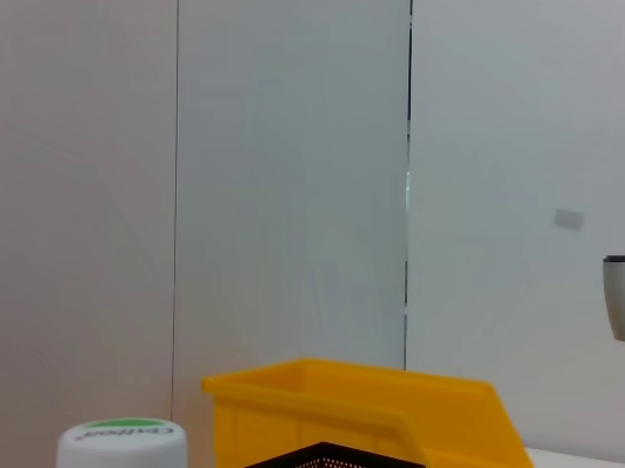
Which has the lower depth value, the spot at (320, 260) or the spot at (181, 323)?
spot at (181, 323)
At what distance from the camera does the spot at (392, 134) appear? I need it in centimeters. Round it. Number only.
89
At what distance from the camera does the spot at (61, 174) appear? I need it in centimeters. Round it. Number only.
51
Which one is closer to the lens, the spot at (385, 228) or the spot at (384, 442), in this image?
spot at (384, 442)
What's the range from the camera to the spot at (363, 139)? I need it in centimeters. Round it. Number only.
83
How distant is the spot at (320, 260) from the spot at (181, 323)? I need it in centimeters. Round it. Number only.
21
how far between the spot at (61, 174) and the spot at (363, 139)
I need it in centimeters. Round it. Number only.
41
